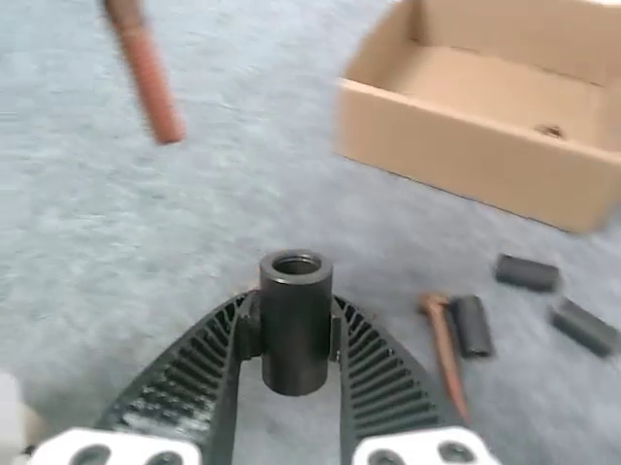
[request] What width must the gripper clear to close on the sleeve? Tell me briefly.
[reply] The breadth of the sleeve is about 2.0 cm.
[request] Sanity check: how long is the sleeve really? Tell me briefly.
[reply] The physical length of the sleeve comes to roughly 4.2 cm.
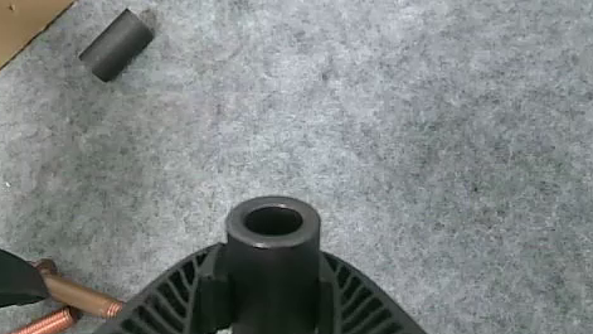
[request] Sanity check: how long is the loose sleeve at [115, 43] really? Tell me briefly.
[reply] The physical length of the loose sleeve at [115, 43] comes to roughly 3.5 cm.
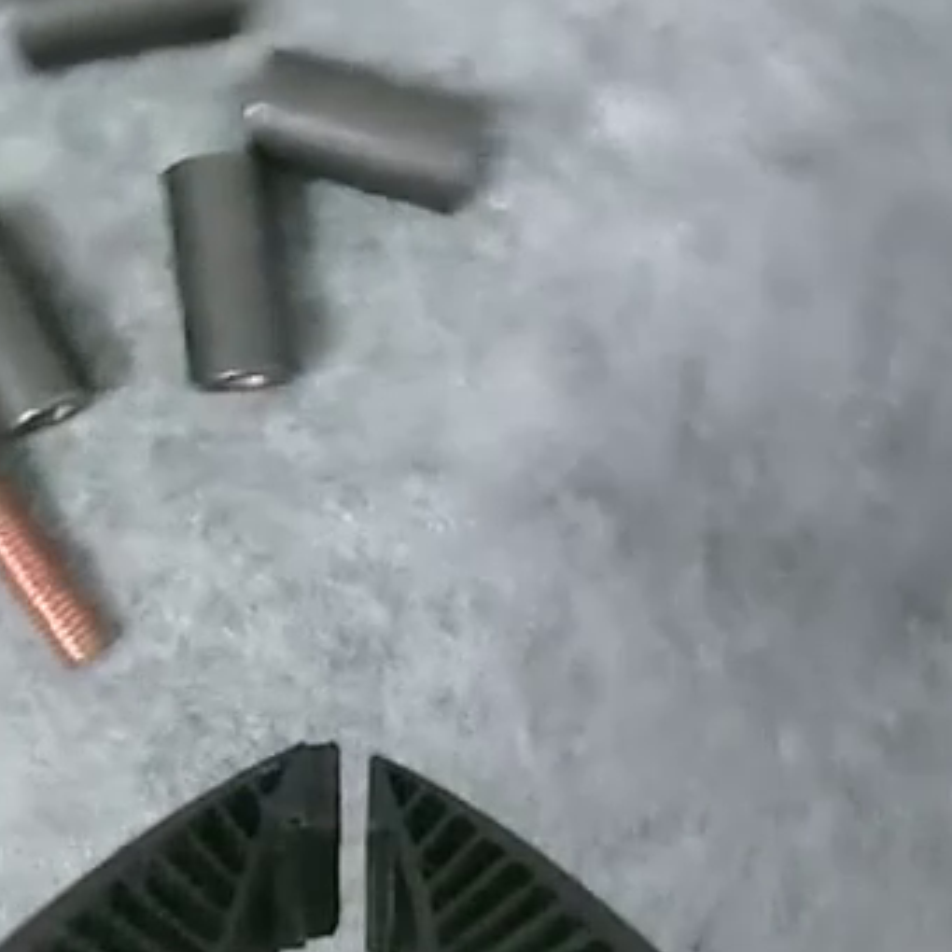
[request] Sanity check: how long is the sleeves really? Tell me briefly.
[reply] The physical length of the sleeves comes to roughly 3.6 cm.
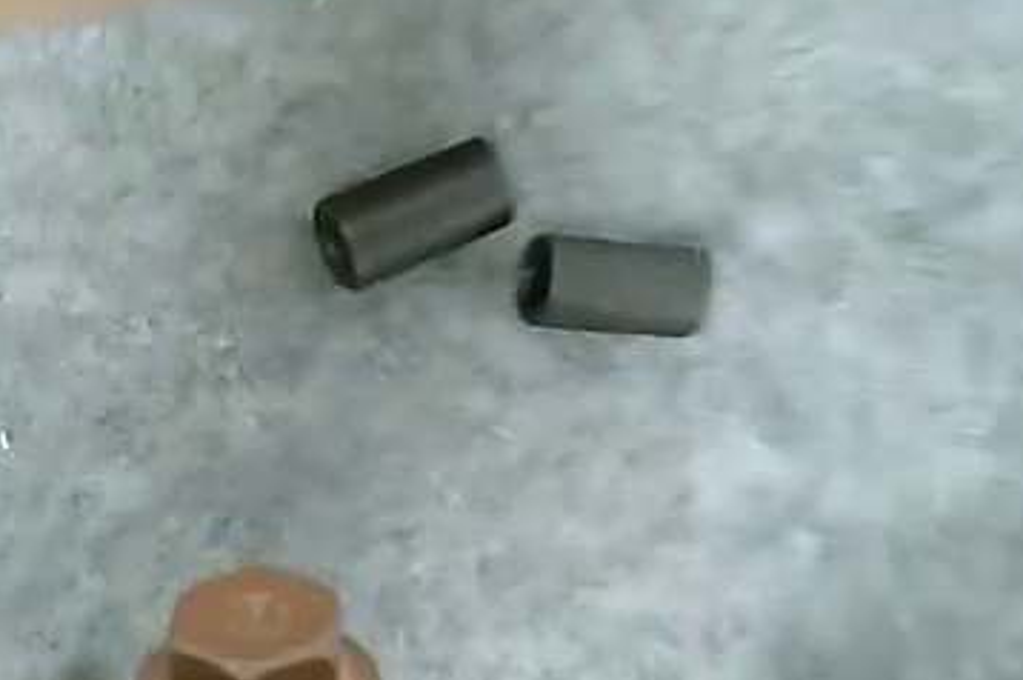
[request] Sanity check: how long is the loose sleeves really? Tell me briefly.
[reply] The physical length of the loose sleeves comes to roughly 3.8 cm.
